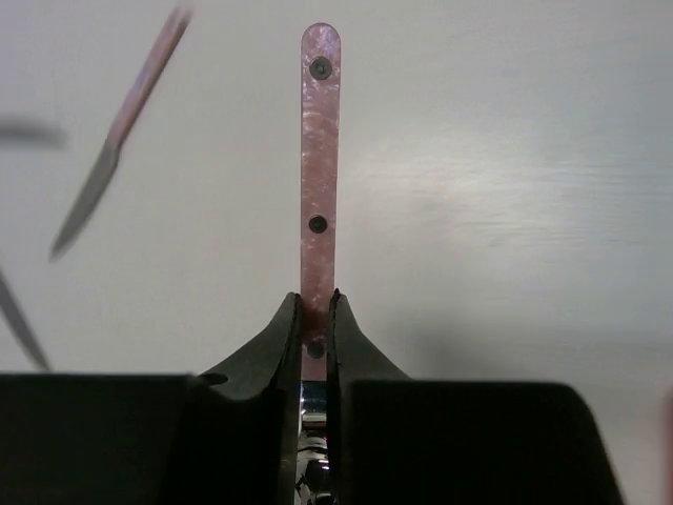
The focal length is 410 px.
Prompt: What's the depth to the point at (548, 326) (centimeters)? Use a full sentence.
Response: The distance between the camera and the point at (548, 326) comes out to 22.3 cm.

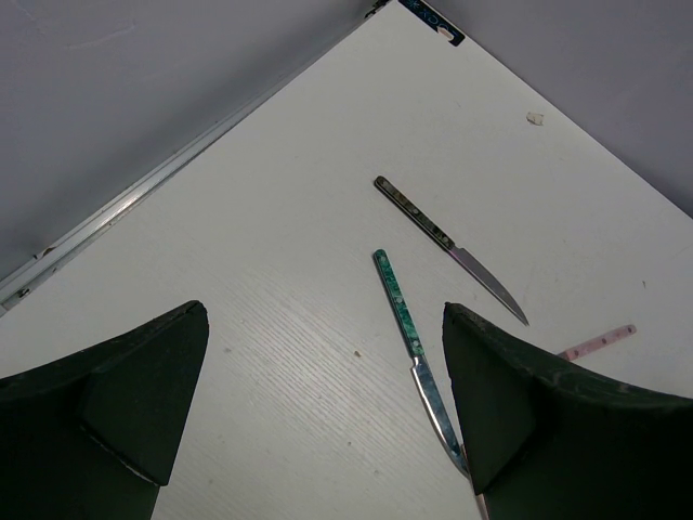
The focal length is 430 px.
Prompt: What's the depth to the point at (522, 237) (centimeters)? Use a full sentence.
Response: The distance between the camera and the point at (522, 237) comes out to 51.6 cm.

